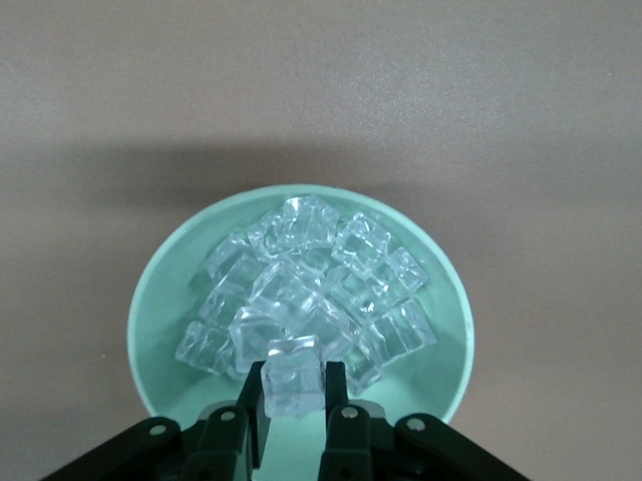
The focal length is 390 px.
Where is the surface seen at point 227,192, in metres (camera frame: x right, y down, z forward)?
(-0.047, -0.024, 0.188)

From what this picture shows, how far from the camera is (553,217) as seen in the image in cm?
19.0

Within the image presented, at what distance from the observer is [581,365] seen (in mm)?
210

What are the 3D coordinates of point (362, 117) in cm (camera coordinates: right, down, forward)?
(1.8, -5.7, 17.8)

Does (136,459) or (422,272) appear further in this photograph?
(422,272)

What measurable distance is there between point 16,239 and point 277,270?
5.43 inches

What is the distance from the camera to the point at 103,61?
0.569 feet

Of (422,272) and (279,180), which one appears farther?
(279,180)

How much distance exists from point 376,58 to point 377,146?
38 millimetres

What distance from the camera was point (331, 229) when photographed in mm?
160

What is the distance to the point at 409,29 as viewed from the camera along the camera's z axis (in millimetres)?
169

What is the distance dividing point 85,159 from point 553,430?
0.29 m

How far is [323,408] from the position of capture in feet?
0.46

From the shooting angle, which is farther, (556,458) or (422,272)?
(556,458)

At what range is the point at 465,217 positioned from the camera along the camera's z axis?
0.624 feet

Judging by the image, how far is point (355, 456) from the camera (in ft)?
0.30

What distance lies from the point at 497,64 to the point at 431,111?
35mm

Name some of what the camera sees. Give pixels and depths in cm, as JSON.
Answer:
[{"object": "bowl", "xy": [162, 302], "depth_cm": 15.9}]
